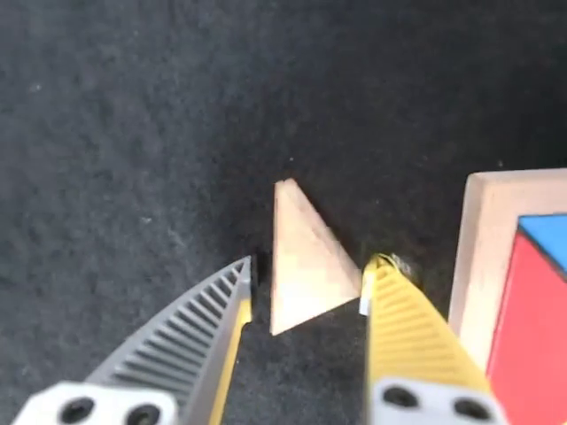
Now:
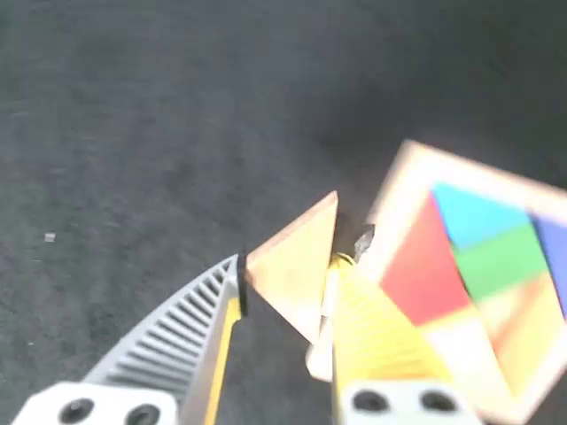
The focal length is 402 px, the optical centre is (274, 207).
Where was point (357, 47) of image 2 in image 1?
[334, 86]
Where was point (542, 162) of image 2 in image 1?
out of view
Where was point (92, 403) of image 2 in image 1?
on the gripper
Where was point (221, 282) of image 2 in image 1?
on the gripper
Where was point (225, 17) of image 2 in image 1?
[125, 124]
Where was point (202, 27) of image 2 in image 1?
[102, 151]
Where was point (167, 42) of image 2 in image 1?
[68, 187]
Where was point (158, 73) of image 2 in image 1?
[76, 228]
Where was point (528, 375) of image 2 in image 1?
out of view
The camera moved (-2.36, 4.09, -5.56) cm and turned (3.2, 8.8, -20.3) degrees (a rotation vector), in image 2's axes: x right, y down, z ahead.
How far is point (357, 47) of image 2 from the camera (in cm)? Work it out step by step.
Match in image 1: (334, 86)
Lens distortion: small
With the camera's turn undone = (334, 86) rotated by (-3.2, -8.8, 20.3) degrees = (306, 128)
Shift in y = 128 − 47 = 81 px
Pixels from centre = 128 − 207 = -79 px
Depth = (focal length × move down − pixels from centre × move ahead) ÷ shift = (402 × 4.09 − (-79) × (-5.56)) ÷ 81 = (1644.18 − 439.24) ÷ 81 = 1204.94 ÷ 81 = 14.9 cm
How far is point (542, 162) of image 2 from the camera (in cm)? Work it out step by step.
Match in image 1: out of view, so can't triangulate
Estimated depth ≈ 16.5 cm
